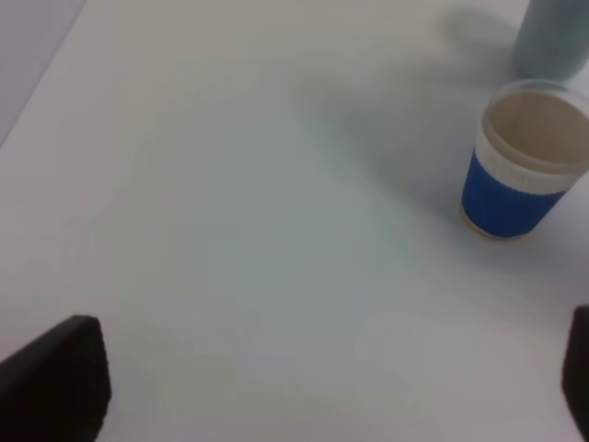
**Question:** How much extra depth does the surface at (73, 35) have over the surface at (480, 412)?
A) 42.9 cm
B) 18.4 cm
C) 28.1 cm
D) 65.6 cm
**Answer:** B)

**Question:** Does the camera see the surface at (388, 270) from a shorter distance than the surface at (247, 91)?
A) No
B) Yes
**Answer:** B)

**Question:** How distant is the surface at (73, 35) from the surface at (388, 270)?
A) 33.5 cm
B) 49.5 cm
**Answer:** A)

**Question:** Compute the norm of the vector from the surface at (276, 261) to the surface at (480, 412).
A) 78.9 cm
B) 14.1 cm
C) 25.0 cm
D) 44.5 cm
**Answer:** B)

